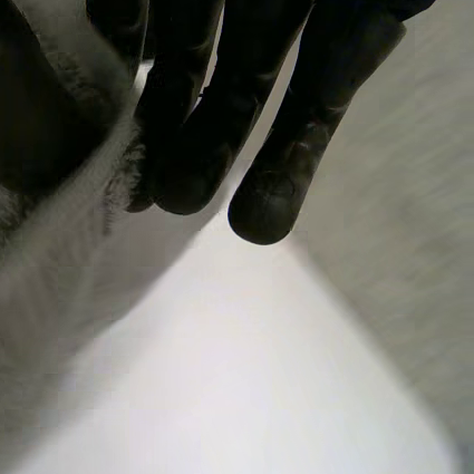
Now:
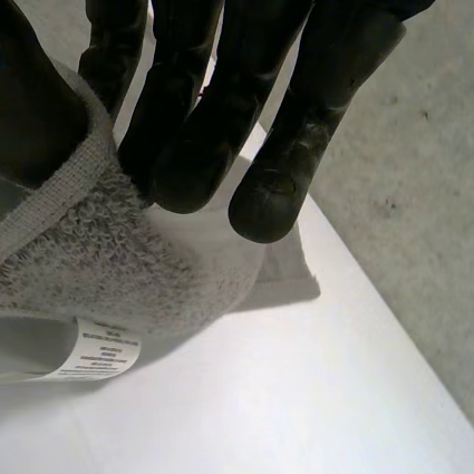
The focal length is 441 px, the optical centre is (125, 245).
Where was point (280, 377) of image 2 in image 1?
[205, 323]
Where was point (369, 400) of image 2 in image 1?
[283, 339]
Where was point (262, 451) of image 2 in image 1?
[190, 372]
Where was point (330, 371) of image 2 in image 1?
[249, 318]
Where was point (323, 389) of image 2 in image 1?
[243, 331]
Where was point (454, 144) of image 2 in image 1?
[345, 129]
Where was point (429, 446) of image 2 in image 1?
[336, 371]
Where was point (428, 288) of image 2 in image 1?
[338, 249]
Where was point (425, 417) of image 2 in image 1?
[335, 351]
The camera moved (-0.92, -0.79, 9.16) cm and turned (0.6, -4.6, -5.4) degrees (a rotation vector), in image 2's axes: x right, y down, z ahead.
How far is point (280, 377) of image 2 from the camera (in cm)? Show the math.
In image 1: (205, 323)
Lens distortion: small
With the camera's turn undone = (205, 323) rotated by (-0.6, 4.6, 5.4) degrees = (234, 338)
Parallax in x = 234 − 280 = -46 px
Pixels from centre = 234 − 125 = 109 px
Depth = (focal length × move right − pixels from centre × move ahead) / parallax = (441 × (-0.92) − 109 × 9.16) / (-46) = (-405.72 − 998.44) / (-46) = -1404.16 / (-46) = 30.5 cm
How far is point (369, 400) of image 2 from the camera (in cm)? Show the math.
In image 1: (283, 339)
Lens distortion: small
With the camera's turn undone = (283, 339) rotated by (-0.6, 4.6, 5.4) degrees = (314, 364)
Parallax in x = 314 − 369 = -55 px
Pixels from centre = 314 − 125 = 189 px
Depth = (focal length × move right − pixels from centre × move ahead) / parallax = (441 × (-0.92) − 189 × 9.16) / (-55) = (-405.72 − 1731.24) / (-55) = -2136.96 / (-55) = 38.9 cm
